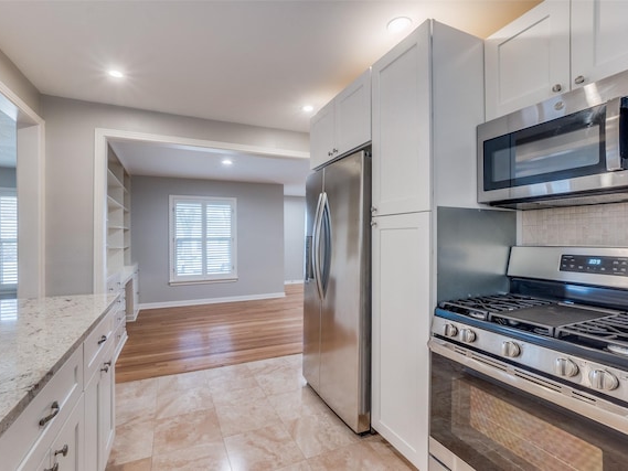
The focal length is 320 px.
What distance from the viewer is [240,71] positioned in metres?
2.35

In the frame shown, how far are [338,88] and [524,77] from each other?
1.45 metres

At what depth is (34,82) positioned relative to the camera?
2.54m

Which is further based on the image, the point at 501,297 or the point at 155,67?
the point at 155,67

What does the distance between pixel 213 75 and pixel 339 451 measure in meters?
2.68

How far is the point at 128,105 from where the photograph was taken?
2.97 metres

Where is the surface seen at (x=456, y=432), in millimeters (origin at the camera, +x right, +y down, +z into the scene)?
(618, 856, 1384)

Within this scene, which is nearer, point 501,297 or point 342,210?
point 501,297

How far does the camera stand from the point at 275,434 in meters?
2.06

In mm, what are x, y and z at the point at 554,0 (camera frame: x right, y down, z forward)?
(1039, -1014, 1371)

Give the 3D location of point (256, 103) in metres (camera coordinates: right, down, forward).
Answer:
(-0.51, -1.19, 2.89)

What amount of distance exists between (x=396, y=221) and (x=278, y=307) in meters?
4.47

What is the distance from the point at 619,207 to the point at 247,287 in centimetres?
592

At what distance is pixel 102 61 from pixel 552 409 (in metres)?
3.09

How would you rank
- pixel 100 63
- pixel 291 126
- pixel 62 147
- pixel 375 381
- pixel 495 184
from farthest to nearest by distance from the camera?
pixel 291 126 > pixel 62 147 > pixel 100 63 > pixel 375 381 > pixel 495 184

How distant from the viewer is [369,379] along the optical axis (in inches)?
77.5

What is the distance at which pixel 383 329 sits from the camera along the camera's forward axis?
184 centimetres

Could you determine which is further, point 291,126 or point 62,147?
point 291,126

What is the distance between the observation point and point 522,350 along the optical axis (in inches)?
44.0

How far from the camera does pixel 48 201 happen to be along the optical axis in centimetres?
275

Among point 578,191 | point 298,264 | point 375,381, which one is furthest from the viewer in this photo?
point 298,264

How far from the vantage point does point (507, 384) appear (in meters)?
1.17

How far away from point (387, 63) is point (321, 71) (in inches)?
27.3
